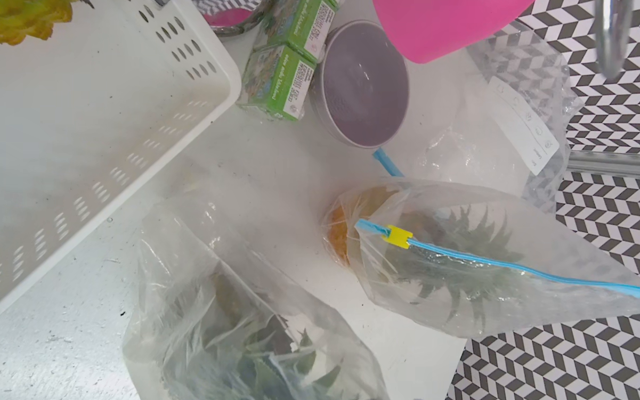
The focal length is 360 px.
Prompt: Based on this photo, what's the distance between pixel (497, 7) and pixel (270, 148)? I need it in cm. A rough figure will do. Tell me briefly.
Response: The distance separating pixel (497, 7) and pixel (270, 148) is roughly 25 centimeters.

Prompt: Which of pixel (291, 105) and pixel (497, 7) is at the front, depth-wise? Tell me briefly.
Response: Between pixel (291, 105) and pixel (497, 7), the one closer to the camera is pixel (497, 7).

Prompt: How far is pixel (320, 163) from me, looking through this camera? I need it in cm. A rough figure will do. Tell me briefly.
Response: Along the camera's viewing axis, pixel (320, 163) is 42 centimeters out.

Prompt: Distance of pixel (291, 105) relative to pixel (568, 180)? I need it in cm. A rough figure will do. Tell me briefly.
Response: The straight-line distance between pixel (568, 180) and pixel (291, 105) is 66 centimeters.

